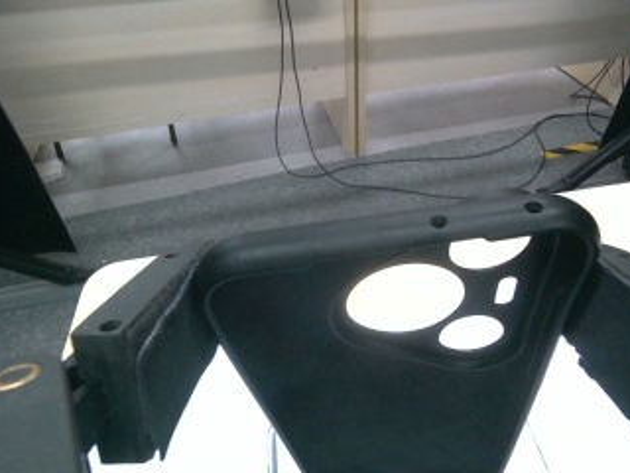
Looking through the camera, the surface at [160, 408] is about 2.9 inches away.
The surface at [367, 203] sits 56.2 inches from the camera.
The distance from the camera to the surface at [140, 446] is 2.8 inches.
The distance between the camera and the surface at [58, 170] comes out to 65.6 inches.
